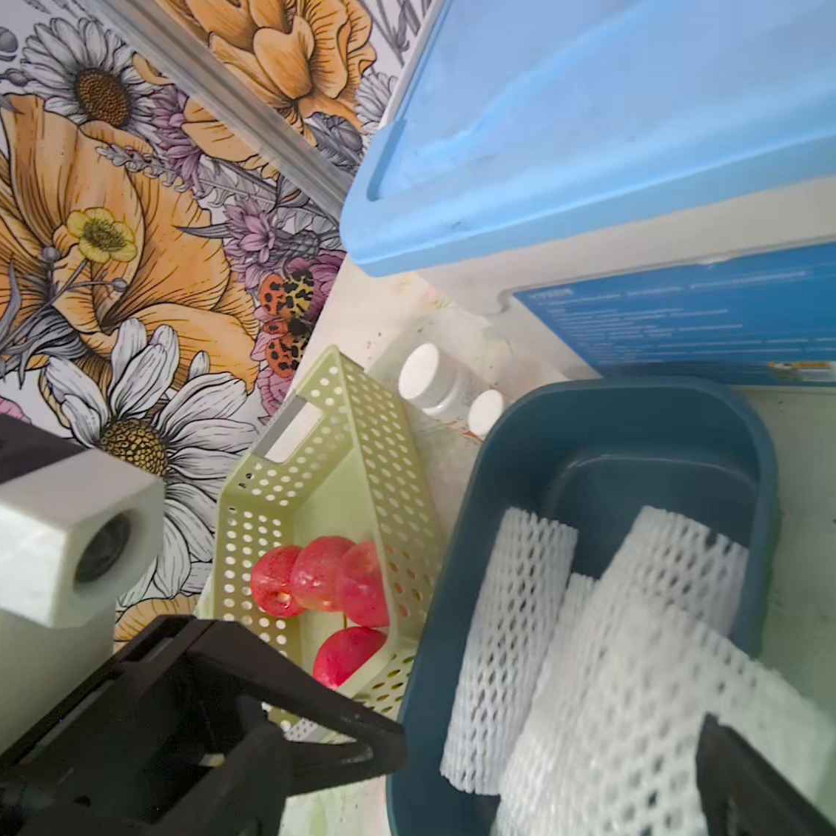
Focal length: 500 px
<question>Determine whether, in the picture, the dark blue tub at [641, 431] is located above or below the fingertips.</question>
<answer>above</answer>
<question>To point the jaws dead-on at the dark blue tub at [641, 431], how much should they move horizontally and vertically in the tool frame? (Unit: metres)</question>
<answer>right 0.084 / down 0.026</answer>
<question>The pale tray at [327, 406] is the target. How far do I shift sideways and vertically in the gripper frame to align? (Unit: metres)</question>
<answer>left 0.166 / down 0.082</answer>
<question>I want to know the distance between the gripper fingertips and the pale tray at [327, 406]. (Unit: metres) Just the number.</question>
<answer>0.436</answer>
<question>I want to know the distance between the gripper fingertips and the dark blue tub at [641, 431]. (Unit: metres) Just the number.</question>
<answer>0.223</answer>
